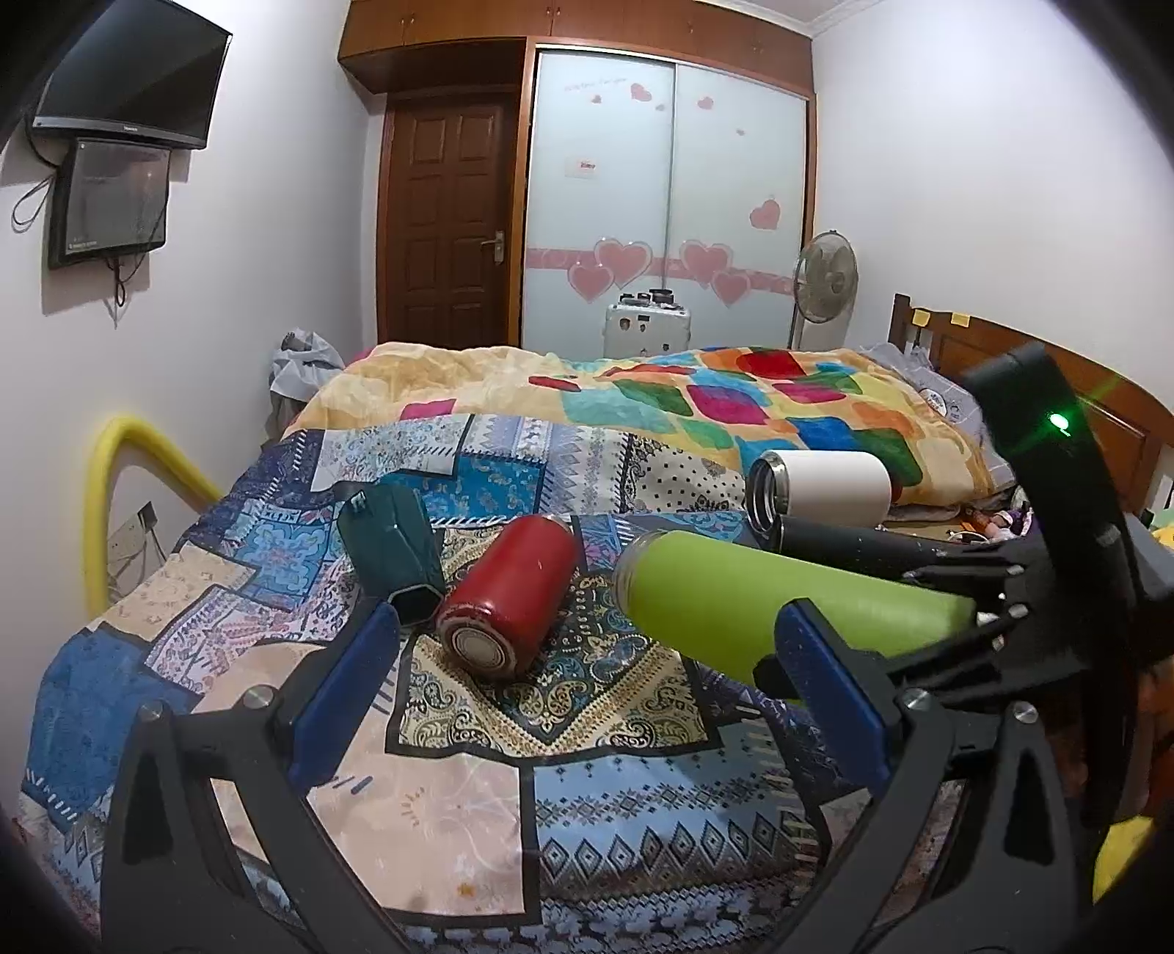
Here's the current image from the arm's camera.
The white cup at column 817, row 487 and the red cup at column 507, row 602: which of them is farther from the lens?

The white cup.

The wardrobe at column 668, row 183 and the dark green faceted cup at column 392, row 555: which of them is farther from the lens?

The wardrobe.

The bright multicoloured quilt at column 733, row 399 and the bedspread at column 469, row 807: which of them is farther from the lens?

The bright multicoloured quilt.

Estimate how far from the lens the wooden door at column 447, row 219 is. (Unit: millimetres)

2325 millimetres.

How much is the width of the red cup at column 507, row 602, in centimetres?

5.9 centimetres.

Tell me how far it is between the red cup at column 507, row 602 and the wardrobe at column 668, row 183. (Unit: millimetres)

2243 millimetres.

